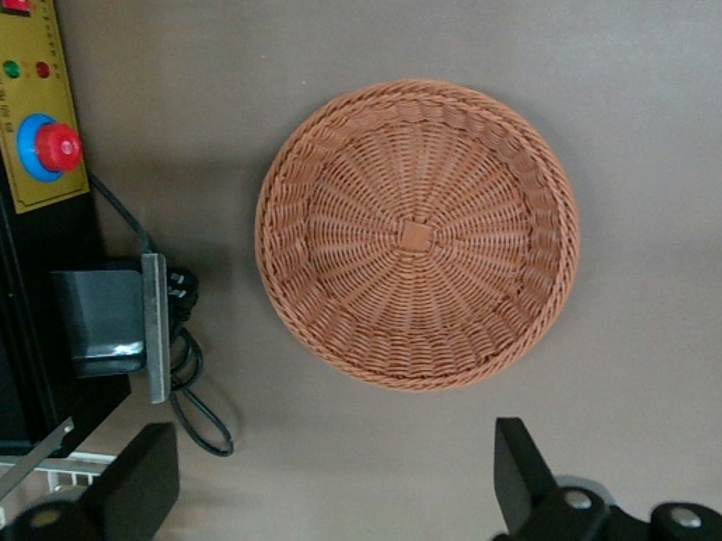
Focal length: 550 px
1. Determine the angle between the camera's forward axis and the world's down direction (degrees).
22
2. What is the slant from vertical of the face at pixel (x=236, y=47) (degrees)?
90
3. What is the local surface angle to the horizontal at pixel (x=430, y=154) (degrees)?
1
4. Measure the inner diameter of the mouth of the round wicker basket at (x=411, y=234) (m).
0.274
